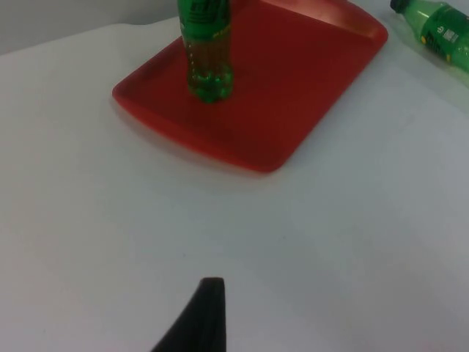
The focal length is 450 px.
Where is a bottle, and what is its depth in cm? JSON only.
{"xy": [206, 18], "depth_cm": 49.7}
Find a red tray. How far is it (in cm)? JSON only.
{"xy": [300, 50], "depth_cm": 67.0}
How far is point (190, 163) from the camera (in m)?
0.531
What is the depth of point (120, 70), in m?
0.648
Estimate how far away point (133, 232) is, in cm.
46.9
